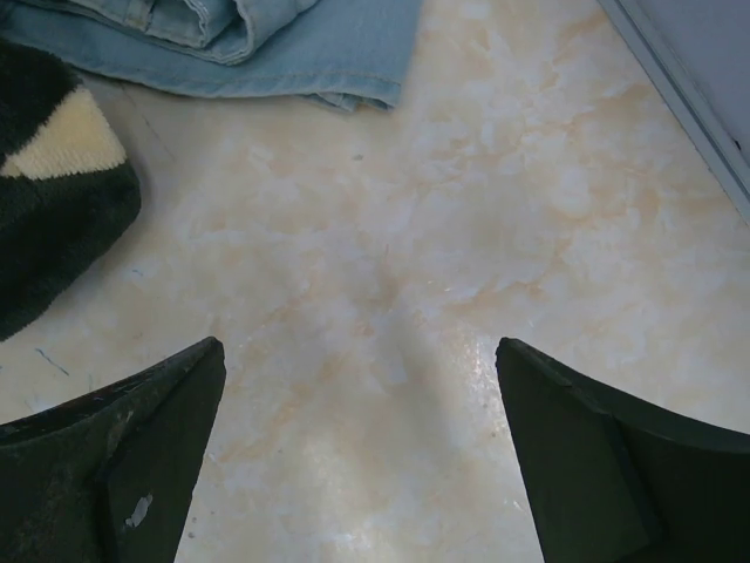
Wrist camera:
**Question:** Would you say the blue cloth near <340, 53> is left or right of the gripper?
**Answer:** left

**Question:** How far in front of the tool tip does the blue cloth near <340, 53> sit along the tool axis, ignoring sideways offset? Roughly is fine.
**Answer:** 17 centimeters

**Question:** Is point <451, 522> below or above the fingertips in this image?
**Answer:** below

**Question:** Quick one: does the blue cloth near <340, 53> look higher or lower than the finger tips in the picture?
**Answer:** higher

